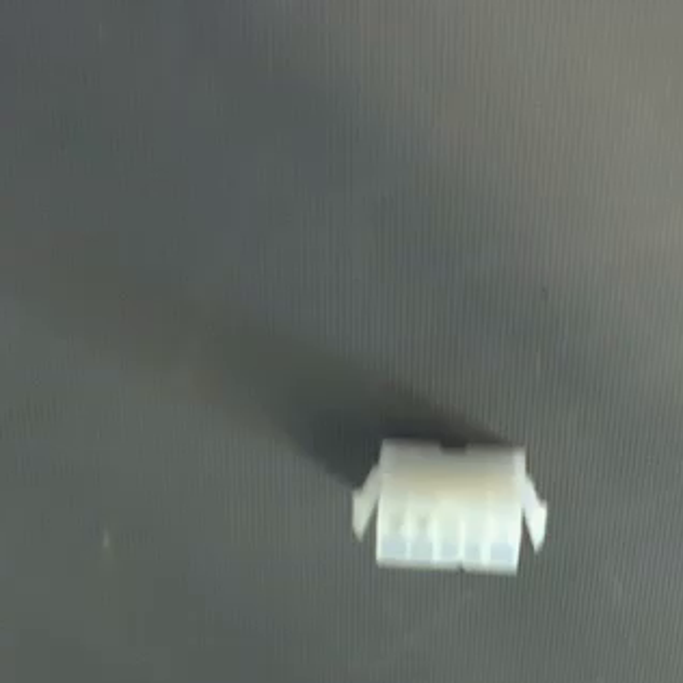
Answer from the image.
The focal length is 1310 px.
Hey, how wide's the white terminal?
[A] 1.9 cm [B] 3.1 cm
B

